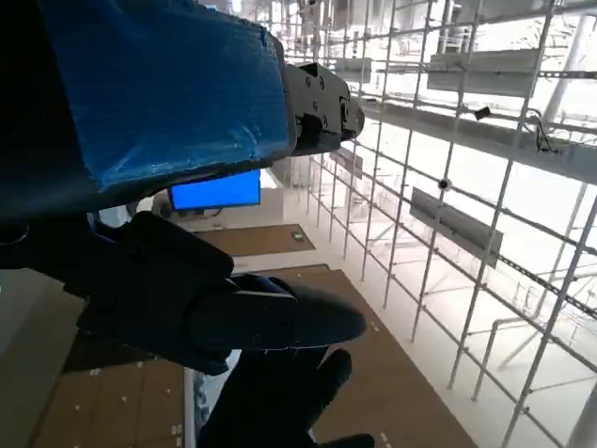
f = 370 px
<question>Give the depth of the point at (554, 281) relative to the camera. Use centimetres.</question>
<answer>Maybe 229 cm.</answer>
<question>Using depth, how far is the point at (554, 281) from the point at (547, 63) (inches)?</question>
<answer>I get 51 in.</answer>
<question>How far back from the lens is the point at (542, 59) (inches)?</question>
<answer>Somewhere near 82 in.</answer>
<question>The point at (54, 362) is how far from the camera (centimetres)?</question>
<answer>222 cm, roughly.</answer>
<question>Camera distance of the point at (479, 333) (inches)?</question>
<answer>Roughly 107 in from the viewpoint.</answer>
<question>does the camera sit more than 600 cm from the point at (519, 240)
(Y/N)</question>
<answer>N</answer>
